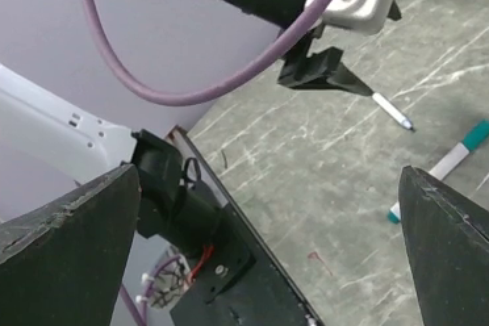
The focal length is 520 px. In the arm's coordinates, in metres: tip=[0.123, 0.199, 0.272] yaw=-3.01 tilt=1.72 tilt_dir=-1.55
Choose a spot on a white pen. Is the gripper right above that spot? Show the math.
White pen: pixel (387, 104)
Spot straight below the gripper: below the picture
Offset right in the picture: about -0.064 m
Offset up in the picture: about 0.340 m
Picture right, in the arm's axes = (cos(yaw), sin(yaw)) = (cos(-3.01), sin(-3.01)) = (-0.991, -0.131)
Picture up, in the arm's axes = (-sin(yaw), cos(yaw)) = (0.131, -0.991)
Move = offset right * picture right + offset up * picture up = -0.064 * (-0.991, -0.131) + 0.340 * (0.131, -0.991) = (0.108, -0.329) m
New position = tip + move = (0.123, 0.199) + (0.108, -0.329) = (0.231, -0.130) m
Distance to move = sqrt(0.108^2 + (-0.329)^2) = 0.346 m
Lined up (within 0.02 m)? 0.346 >= 0.02, so no
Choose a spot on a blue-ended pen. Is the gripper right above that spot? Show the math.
Blue-ended pen: pixel (483, 130)
Spot straight below the gripper: below the picture
Offset right in the picture: about 0.018 m
Offset up in the picture: about 0.240 m
Picture right, in the arm's axes = (cos(yaw), sin(yaw)) = (cos(-3.01), sin(-3.01)) = (-0.991, -0.131)
Picture up, in the arm's axes = (-sin(yaw), cos(yaw)) = (0.131, -0.991)
Move = offset right * picture right + offset up * picture up = 0.018 * (-0.991, -0.131) + 0.240 * (0.131, -0.991) = (0.014, -0.240) m
New position = tip + move = (0.123, 0.199) + (0.014, -0.240) = (0.137, -0.041) m
Distance to move = sqrt(0.014^2 + (-0.240)^2) = 0.240 m
Lined up (within 0.02 m)? 0.240 >= 0.02, so no
